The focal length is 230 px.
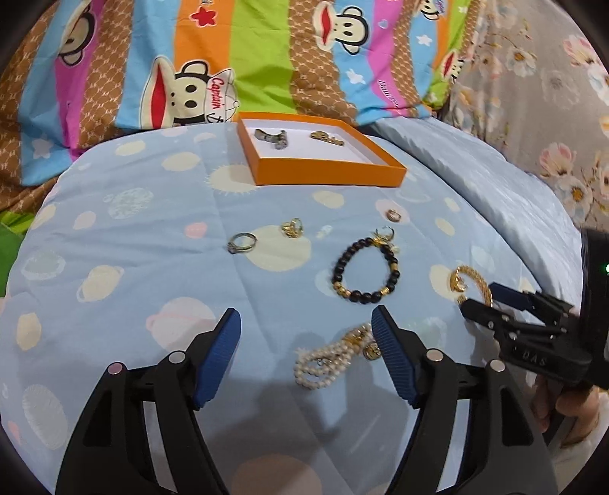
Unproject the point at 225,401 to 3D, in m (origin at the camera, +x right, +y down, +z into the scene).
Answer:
(-0.041, 0.082, 0.100)

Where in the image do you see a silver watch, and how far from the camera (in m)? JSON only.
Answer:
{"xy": [272, 138], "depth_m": 0.327}

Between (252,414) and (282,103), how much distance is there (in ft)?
1.832

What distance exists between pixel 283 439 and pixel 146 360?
0.088 m

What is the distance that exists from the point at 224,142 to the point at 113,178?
0.165 m

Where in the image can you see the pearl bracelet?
[331, 360]

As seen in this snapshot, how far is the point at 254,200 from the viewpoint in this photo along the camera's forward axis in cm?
21.9

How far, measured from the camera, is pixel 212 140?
0.992ft

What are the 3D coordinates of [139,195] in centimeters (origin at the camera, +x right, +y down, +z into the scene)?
(-16.8, -5.2, 19.2)

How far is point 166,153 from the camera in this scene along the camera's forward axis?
0.257m

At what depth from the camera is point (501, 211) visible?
304mm

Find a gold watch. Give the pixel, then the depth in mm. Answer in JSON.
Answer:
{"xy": [327, 138], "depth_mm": 381}

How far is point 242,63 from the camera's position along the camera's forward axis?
0.382 metres

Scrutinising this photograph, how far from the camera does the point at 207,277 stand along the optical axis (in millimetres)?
152

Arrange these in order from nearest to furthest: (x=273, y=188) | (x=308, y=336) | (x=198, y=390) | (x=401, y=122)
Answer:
1. (x=198, y=390)
2. (x=308, y=336)
3. (x=273, y=188)
4. (x=401, y=122)

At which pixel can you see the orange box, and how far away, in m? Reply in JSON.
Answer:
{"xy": [327, 173], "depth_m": 0.255}

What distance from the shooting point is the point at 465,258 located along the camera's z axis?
230 mm

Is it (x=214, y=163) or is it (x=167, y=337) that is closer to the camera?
(x=167, y=337)

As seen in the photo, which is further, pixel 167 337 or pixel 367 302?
pixel 367 302

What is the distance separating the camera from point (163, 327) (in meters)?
0.119

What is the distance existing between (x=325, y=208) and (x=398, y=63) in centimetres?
77.6
